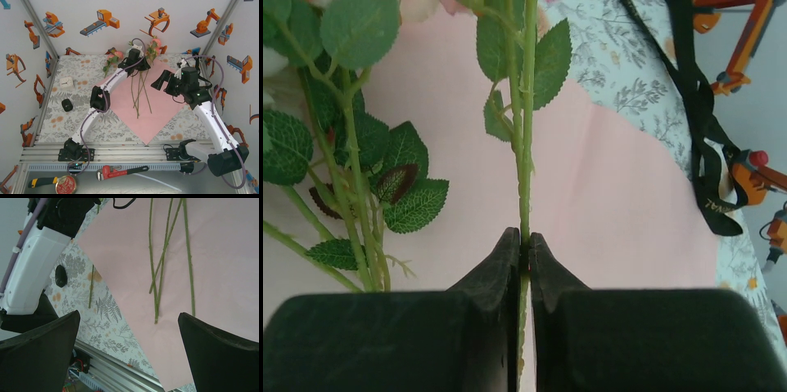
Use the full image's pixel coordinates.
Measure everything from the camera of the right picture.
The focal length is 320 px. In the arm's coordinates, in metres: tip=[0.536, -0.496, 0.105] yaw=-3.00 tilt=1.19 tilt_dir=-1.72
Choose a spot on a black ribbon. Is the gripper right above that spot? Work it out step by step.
Black ribbon: at (697, 107)
Going straight down, the gripper lands at: (457, 246)
Offset right in the picture ≈ 0.300 m
Offset up in the picture ≈ 0.184 m
Picture right, in the arm's axes = (cos(yaw), sin(yaw)) = (cos(-3.00), sin(-3.00)) = (-0.990, -0.141)
Picture up, in the arm's axes = (-sin(yaw), cos(yaw)) = (0.141, -0.990)
Move = offset right × picture right + offset up × picture up = 0.300 × (-0.990, -0.141) + 0.184 × (0.141, -0.990) = (-0.271, -0.224) m
New position = tip + move = (0.536, -0.496) + (-0.271, -0.224) = (0.265, -0.720) m
Distance to move = √((-0.271)² + (-0.224)²) = 0.352 m
Lined up (within 0.02 m)? 0.352 ≥ 0.02, so no
